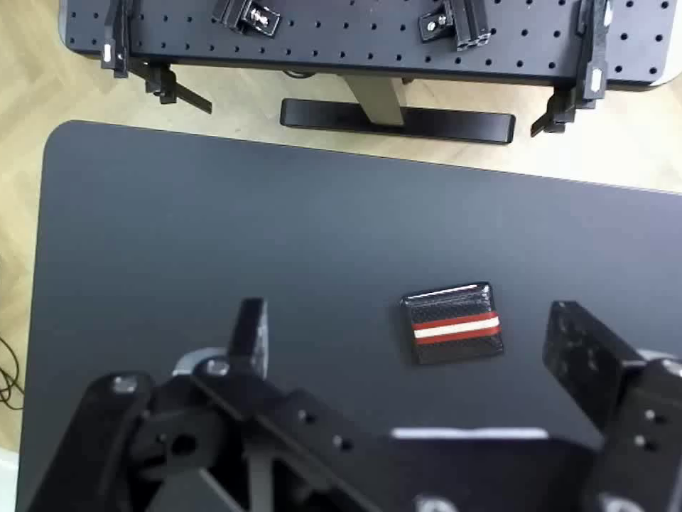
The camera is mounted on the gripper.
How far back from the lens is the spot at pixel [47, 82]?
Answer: Around 151.9 cm.
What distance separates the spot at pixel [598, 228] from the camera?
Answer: Around 61.8 cm.
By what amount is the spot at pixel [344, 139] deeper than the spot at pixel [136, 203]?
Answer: Around 62.4 cm.
